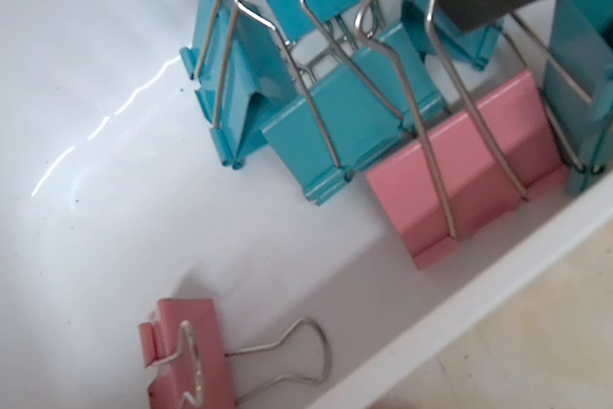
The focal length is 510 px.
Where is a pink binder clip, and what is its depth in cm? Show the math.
Location: (191, 389)
Edge pixels: (149, 397), (331, 369)
Span in pixels = √((331 - 149)² + (397 - 369)²) = 184 px
Real span ≈ 5.7 cm
Depth = focal length × real span / span in pixels = 510 × 5.7 / 184 = 15.8 cm
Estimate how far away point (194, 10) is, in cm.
18.8
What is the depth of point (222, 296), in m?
0.172
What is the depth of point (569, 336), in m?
0.144
